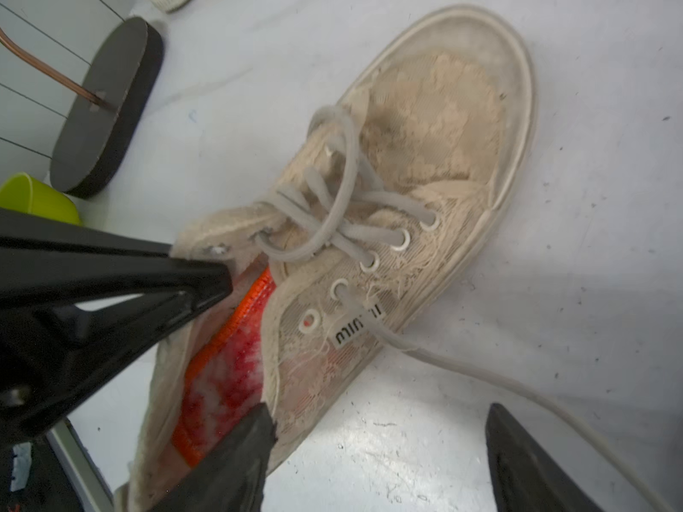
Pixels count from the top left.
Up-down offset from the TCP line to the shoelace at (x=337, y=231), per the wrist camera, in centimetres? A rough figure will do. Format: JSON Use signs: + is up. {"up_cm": 4}
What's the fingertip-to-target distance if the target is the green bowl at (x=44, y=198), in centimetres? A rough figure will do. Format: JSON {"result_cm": 42}
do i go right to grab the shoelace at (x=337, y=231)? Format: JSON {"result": false}
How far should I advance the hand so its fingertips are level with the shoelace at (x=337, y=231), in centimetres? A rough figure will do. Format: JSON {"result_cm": 5}
